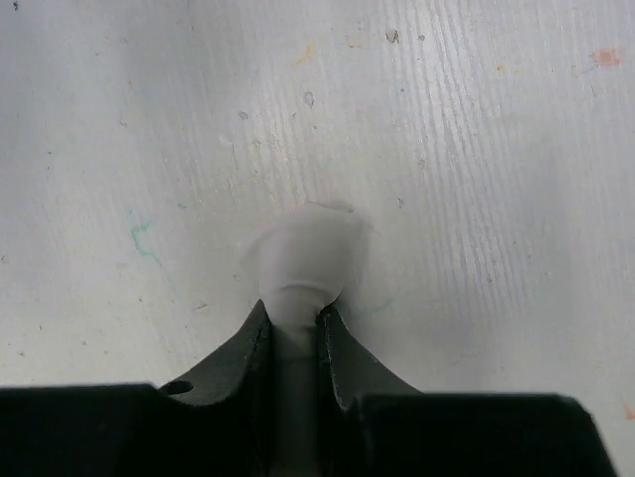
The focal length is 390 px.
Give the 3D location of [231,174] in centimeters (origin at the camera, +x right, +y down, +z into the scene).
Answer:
(-3.4, -2.5, 14.4)

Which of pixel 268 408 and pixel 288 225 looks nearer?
pixel 268 408

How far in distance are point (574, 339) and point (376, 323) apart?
7.5 cm

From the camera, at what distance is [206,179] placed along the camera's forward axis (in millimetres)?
146

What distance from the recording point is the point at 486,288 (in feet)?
0.472

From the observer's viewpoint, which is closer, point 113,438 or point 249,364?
point 113,438

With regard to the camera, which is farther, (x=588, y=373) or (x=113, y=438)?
(x=588, y=373)

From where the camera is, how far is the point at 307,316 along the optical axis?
0.134 m

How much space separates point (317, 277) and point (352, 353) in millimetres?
55

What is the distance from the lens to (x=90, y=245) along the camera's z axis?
15.4 centimetres

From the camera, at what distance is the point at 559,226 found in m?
0.138

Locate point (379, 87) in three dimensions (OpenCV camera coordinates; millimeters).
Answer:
(19, -54, 135)

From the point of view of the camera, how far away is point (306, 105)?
0.138 m

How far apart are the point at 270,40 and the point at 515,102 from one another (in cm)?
8.8

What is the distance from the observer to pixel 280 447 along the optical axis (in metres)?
0.108

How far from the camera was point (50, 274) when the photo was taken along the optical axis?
158mm

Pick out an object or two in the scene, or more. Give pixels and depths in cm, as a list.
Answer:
- white underwear roll [306,253]: 14.5 cm

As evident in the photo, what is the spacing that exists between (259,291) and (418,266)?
0.061m
